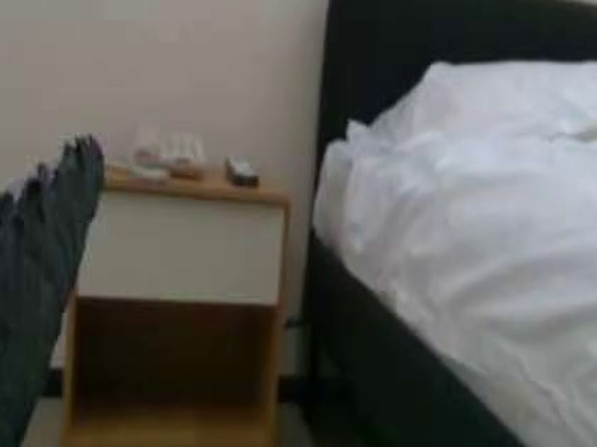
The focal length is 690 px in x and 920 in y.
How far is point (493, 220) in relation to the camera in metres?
0.821

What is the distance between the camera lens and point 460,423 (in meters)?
0.903

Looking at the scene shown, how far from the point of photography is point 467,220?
0.869m

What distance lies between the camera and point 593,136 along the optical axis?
123.3 centimetres

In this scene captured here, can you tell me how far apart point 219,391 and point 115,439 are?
23.2 centimetres

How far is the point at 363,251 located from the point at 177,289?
1.126 ft

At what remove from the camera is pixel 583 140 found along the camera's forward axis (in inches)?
48.25

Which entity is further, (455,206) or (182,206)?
(182,206)

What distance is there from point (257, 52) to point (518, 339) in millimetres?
985

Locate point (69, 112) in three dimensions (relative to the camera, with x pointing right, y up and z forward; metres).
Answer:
(-0.497, 0.184, 1.505)

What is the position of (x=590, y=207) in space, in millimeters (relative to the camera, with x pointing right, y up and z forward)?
(311, 13, 712)

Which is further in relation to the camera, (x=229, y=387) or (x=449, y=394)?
(x=229, y=387)

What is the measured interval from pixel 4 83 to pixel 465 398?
1.095m

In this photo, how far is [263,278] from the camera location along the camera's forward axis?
4.224ft

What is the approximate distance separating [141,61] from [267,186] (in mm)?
423

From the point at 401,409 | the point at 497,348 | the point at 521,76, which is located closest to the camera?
the point at 497,348

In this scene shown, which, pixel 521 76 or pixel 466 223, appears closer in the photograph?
pixel 466 223

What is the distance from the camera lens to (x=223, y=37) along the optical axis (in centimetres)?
155.3

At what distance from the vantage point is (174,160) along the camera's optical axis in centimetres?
129.2

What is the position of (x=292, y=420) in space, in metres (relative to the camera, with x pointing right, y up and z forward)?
(-0.011, -0.339, 1.599)

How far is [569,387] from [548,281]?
88 millimetres

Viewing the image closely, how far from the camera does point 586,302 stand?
2.104 ft

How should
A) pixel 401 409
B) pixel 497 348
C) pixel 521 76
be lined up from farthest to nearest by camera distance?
pixel 521 76, pixel 401 409, pixel 497 348
